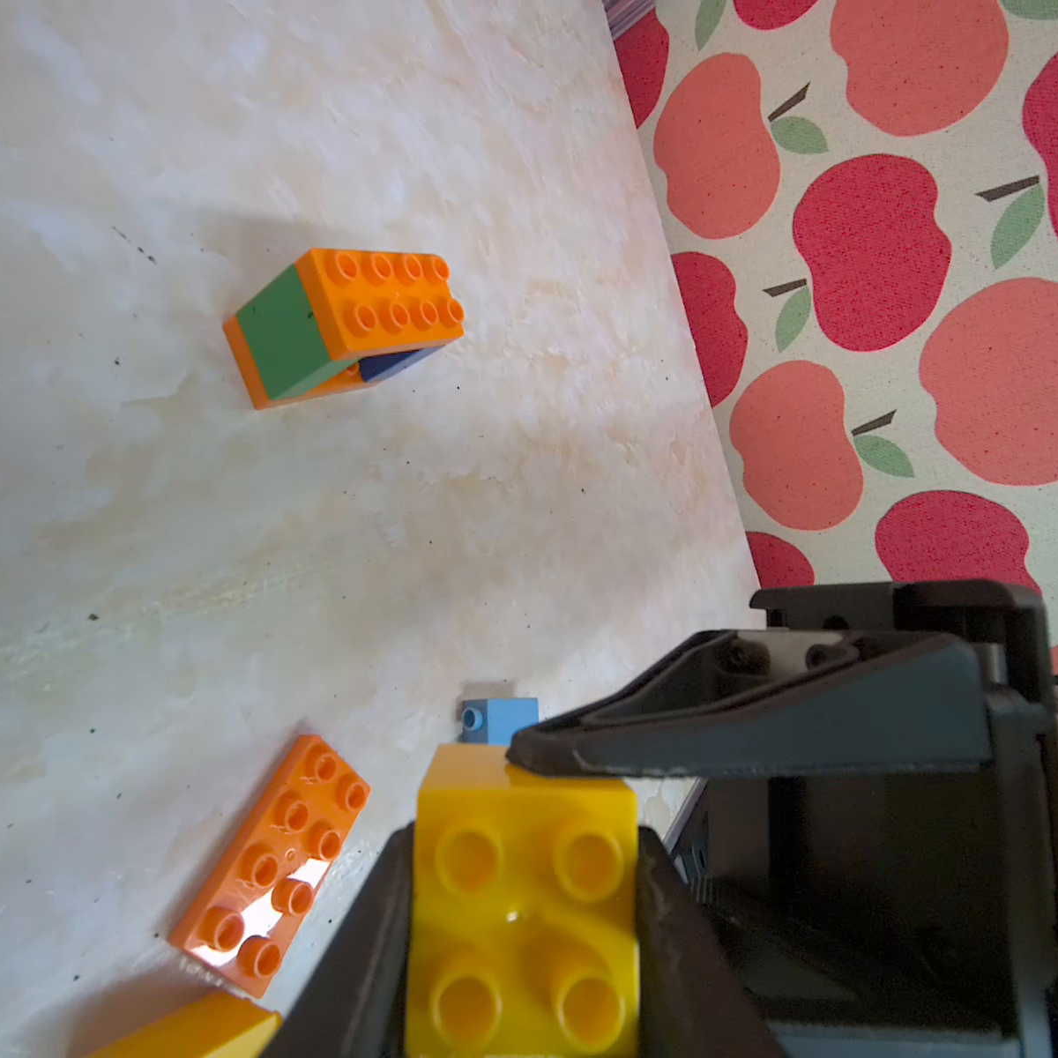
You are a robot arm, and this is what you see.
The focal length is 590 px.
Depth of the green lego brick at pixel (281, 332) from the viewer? 204 millimeters
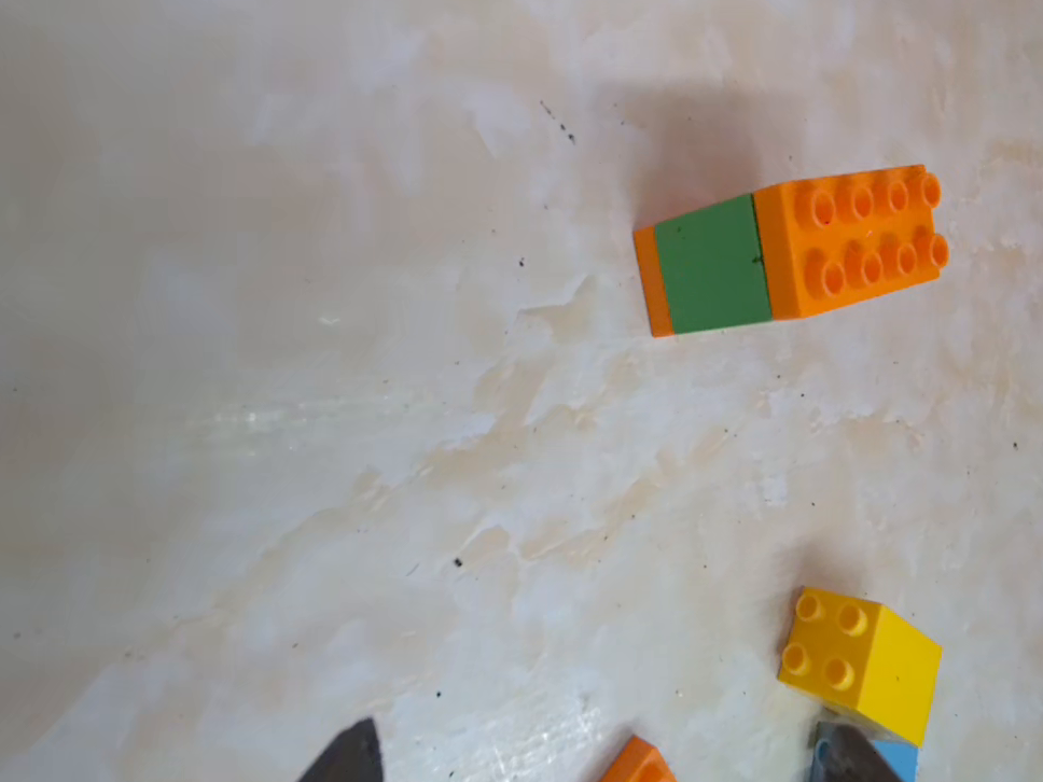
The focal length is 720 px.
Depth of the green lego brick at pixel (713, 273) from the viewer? 198 millimeters
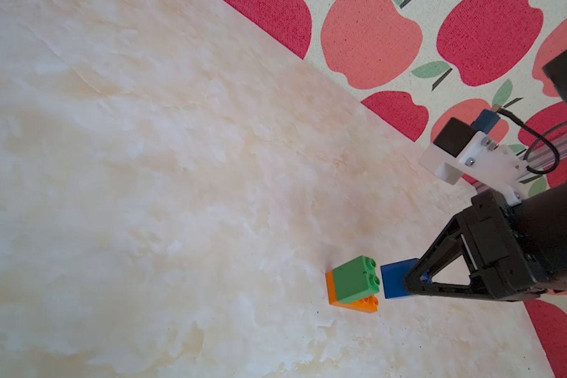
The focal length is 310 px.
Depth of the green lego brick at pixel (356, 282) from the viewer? 292 millimeters
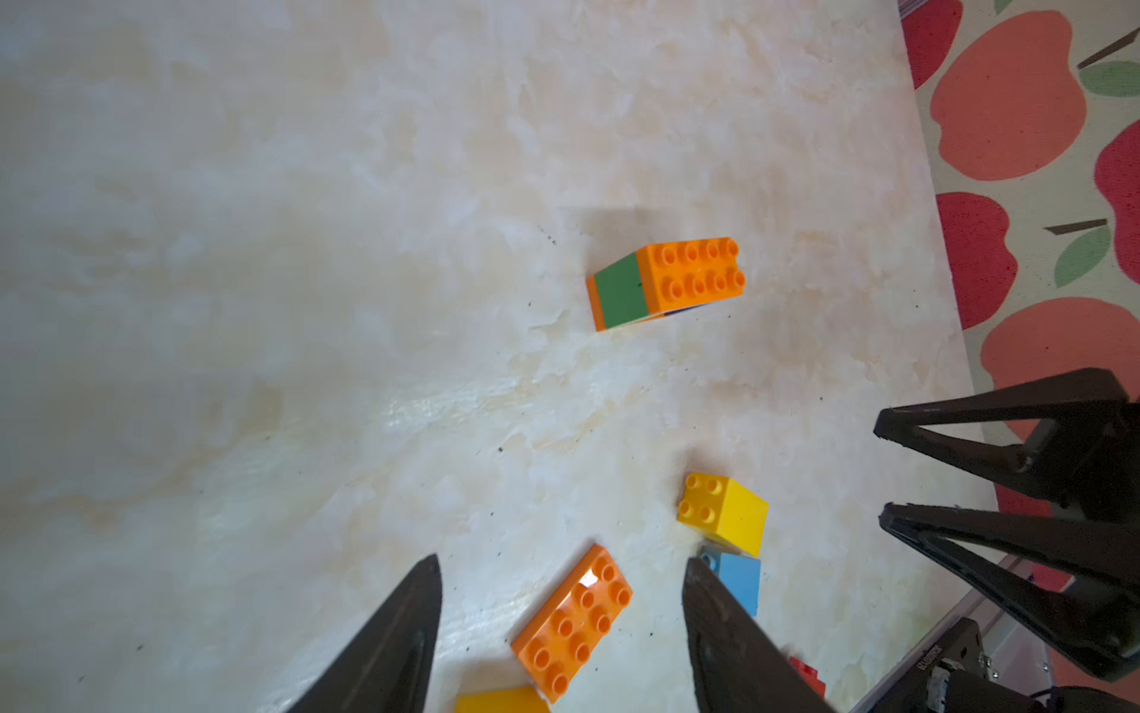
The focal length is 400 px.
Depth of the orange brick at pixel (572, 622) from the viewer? 196 millimeters
